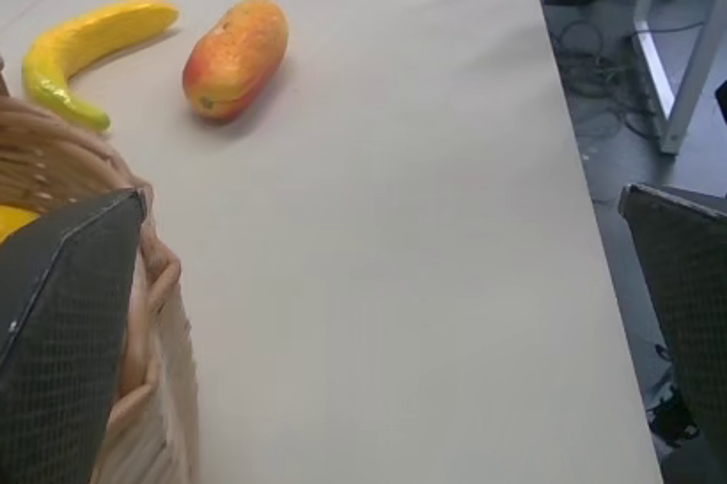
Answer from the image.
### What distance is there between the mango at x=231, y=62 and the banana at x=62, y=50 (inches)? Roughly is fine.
5 inches

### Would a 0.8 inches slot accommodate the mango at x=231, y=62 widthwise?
No

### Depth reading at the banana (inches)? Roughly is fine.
17 inches

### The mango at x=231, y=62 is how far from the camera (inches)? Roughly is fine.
15 inches

